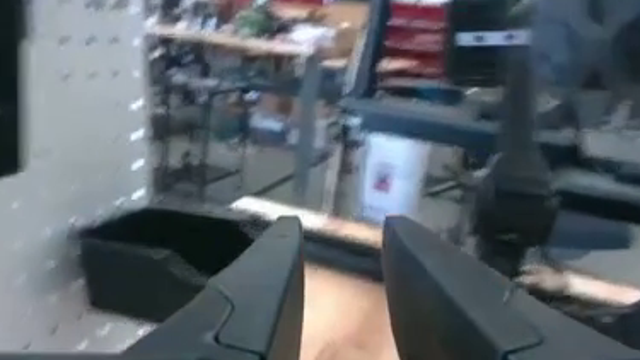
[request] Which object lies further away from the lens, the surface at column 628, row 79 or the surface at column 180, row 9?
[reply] the surface at column 180, row 9
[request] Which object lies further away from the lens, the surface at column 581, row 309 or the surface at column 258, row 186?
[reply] the surface at column 258, row 186
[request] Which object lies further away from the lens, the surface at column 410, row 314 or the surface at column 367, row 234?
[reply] the surface at column 367, row 234
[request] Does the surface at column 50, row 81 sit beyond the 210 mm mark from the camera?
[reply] yes
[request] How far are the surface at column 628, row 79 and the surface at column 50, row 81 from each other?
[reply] 338 mm
